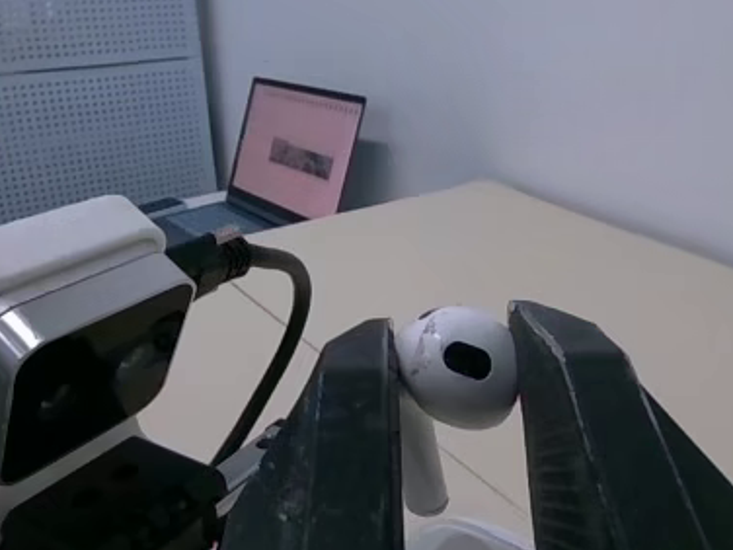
Q: Which is the closer of the two, the surface at column 500, row 400 or the surface at column 213, row 496?
A) the surface at column 500, row 400 B) the surface at column 213, row 496
A: A)
Q: Ranking the surface at column 611, row 389 and the surface at column 213, row 254 by distance from the camera, which comes out farther?
A) the surface at column 611, row 389 B) the surface at column 213, row 254
A: B)
Q: Which is at less depth: the surface at column 546, row 541 or the surface at column 123, row 392?
A) the surface at column 546, row 541 B) the surface at column 123, row 392
A: A)
Q: Could you estimate how far the surface at column 531, row 361 is from the camera?
A) 2.0 in B) 3.5 in C) 1.2 in D) 0.7 in
A: B)
Q: Based on this photo, what's the distance between the surface at column 611, row 389 and the surface at column 213, row 496?
A) 3.1 in B) 4.6 in
A: B)
